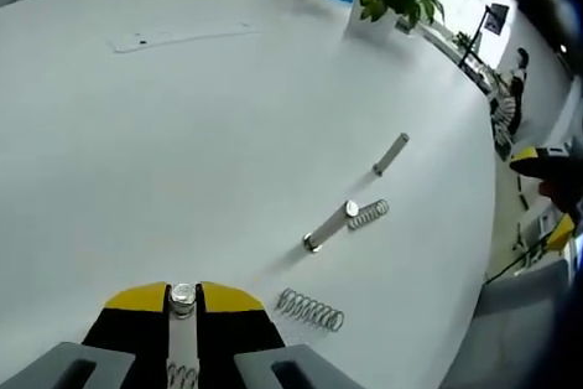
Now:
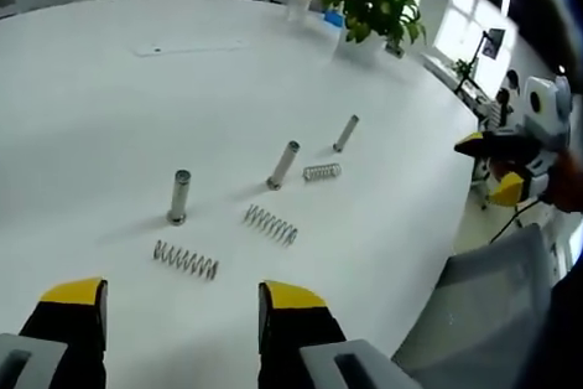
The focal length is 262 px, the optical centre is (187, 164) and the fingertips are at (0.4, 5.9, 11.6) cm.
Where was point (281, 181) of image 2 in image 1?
[322, 242]
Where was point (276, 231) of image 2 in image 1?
[318, 317]
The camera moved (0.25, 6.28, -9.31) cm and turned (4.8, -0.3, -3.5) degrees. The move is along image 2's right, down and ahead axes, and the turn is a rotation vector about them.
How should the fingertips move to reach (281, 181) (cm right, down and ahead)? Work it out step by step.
In image 1: (322, 242)
Lens distortion: too large to triangulate
Depth: about 26.4 cm
Right of the camera: about 9.9 cm
Down from the camera: about 1.8 cm
Offset = (right, down, depth) - fingertips = (9.9, 1.8, 26.4) - (0.4, 5.9, 11.6) = (9.5, -4.1, 14.8) cm
Between the fingers? no
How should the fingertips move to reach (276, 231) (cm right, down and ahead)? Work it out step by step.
In image 1: (318, 317)
Lens distortion: too large to triangulate
Depth: about 23.1 cm
Right of the camera: about 8.4 cm
Down from the camera: about 6.3 cm
Offset = (right, down, depth) - fingertips = (8.4, 6.3, 23.1) - (0.4, 5.9, 11.6) = (8.0, 0.4, 11.5) cm
Between the fingers? no
